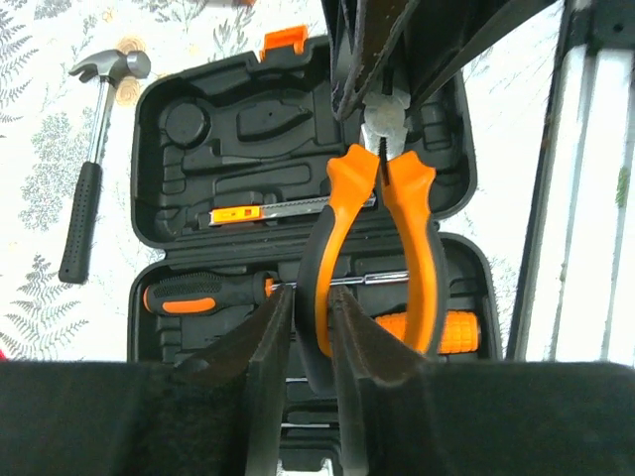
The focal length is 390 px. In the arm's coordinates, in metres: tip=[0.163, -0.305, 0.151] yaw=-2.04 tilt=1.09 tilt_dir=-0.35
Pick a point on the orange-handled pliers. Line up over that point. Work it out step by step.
Orange-handled pliers: at (402, 228)
Where the gripper would land: (310, 291)
Gap right in the picture: about 0.036 m
Gap up in the picture: about 0.023 m
Picture right, in the arm's axes = (cos(yaw), sin(yaw)) = (cos(-2.04), sin(-2.04)) = (-0.452, -0.892)
Picture up, in the arm's axes = (-sin(yaw), cos(yaw)) = (0.892, -0.452)
Move = gap right * picture right + gap up * picture up = 0.036 * (-0.452, -0.892) + 0.023 * (0.892, -0.452) = (0.004, -0.043) m
New position = tip + move = (0.163, -0.305) + (0.004, -0.043) = (0.167, -0.348) m
Distance to move = sqrt(0.004^2 + (-0.043)^2) = 0.043 m
Lined up before moving (within 0.02 m)? 0.043 >= 0.02, so no
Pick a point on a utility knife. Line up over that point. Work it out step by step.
Utility knife: at (258, 211)
Where the gripper would land: (310, 291)
Gap right in the picture: about -0.063 m
Gap up in the picture: about 0.065 m
Picture right, in the arm's axes = (cos(yaw), sin(yaw)) = (cos(-2.04), sin(-2.04)) = (-0.452, -0.892)
Picture up, in the arm's axes = (-sin(yaw), cos(yaw)) = (0.892, -0.452)
Move = gap right * picture right + gap up * picture up = -0.063 * (-0.452, -0.892) + 0.065 * (0.892, -0.452) = (0.086, 0.027) m
New position = tip + move = (0.163, -0.305) + (0.086, 0.027) = (0.249, -0.278) m
Distance to move = sqrt(0.086^2 + 0.027^2) = 0.090 m
Lined up before moving (within 0.02 m)? 0.090 >= 0.02, so no
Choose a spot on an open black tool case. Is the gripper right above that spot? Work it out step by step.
Open black tool case: at (198, 169)
Where the gripper would land: (310, 291)
Gap right in the picture: about -0.119 m
Gap up in the picture: about 0.107 m
Picture right, in the arm's axes = (cos(yaw), sin(yaw)) = (cos(-2.04), sin(-2.04)) = (-0.452, -0.892)
Picture up, in the arm's axes = (-sin(yaw), cos(yaw)) = (0.892, -0.452)
Move = gap right * picture right + gap up * picture up = -0.119 * (-0.452, -0.892) + 0.107 * (0.892, -0.452) = (0.149, 0.058) m
New position = tip + move = (0.163, -0.305) + (0.149, 0.058) = (0.312, -0.247) m
Distance to move = sqrt(0.149^2 + 0.058^2) = 0.160 m
Lined up (within 0.02 m)? 0.160 >= 0.02, so no
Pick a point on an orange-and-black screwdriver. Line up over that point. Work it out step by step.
Orange-and-black screwdriver: at (198, 293)
Where the gripper would land: (310, 291)
Gap right in the picture: about -0.106 m
Gap up in the picture: about 0.007 m
Picture right, in the arm's axes = (cos(yaw), sin(yaw)) = (cos(-2.04), sin(-2.04)) = (-0.452, -0.892)
Picture up, in the arm's axes = (-sin(yaw), cos(yaw)) = (0.892, -0.452)
Move = gap right * picture right + gap up * picture up = -0.106 * (-0.452, -0.892) + 0.007 * (0.892, -0.452) = (0.054, 0.091) m
New position = tip + move = (0.163, -0.305) + (0.054, 0.091) = (0.217, -0.214) m
Distance to move = sqrt(0.054^2 + 0.091^2) = 0.106 m
Lined up before moving (within 0.02 m)? 0.106 >= 0.02, so no
